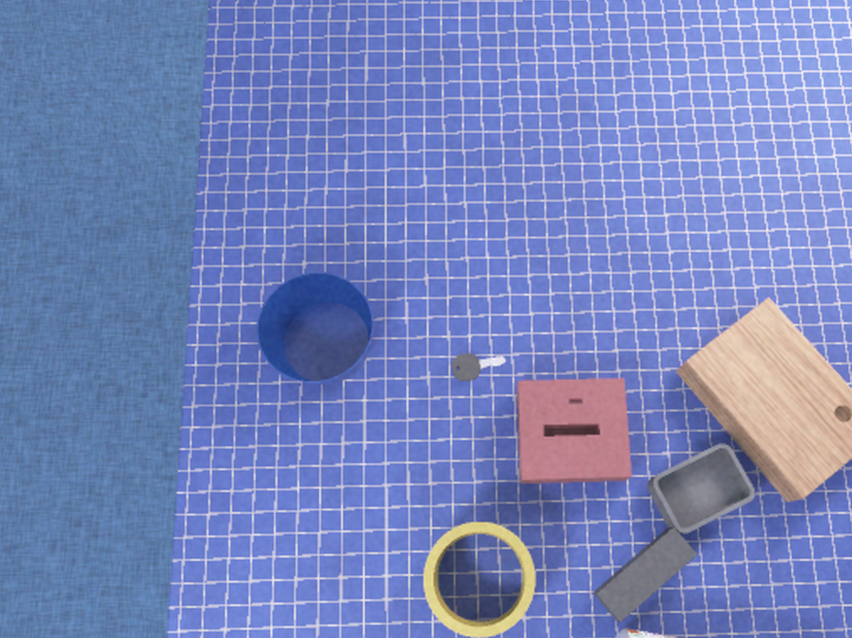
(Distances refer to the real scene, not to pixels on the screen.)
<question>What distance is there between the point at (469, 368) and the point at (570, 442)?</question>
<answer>12.1cm</answer>
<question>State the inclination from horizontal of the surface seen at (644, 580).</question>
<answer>0 degrees</answer>
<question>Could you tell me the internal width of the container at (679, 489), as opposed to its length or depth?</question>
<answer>4.8cm</answer>
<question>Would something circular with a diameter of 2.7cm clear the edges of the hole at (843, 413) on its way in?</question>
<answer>No</answer>
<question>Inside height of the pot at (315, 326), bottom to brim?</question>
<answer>4.7cm</answer>
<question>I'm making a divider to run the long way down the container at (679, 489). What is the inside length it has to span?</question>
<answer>7.1cm</answer>
